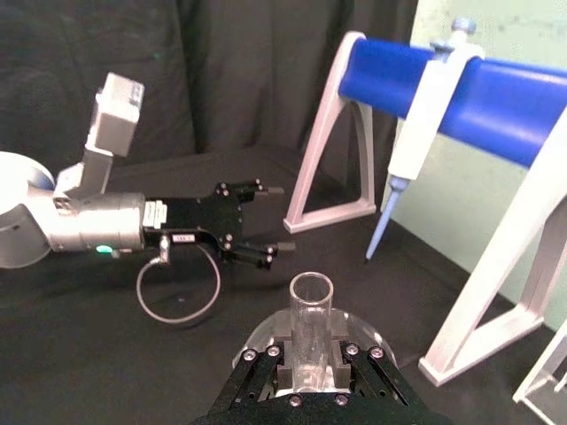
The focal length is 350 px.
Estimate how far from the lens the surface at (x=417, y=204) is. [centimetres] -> 89.8cm.
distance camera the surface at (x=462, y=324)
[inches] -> 11.9in.
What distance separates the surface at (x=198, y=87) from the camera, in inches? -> 27.9in.
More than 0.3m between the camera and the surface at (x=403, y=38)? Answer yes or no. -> Yes.
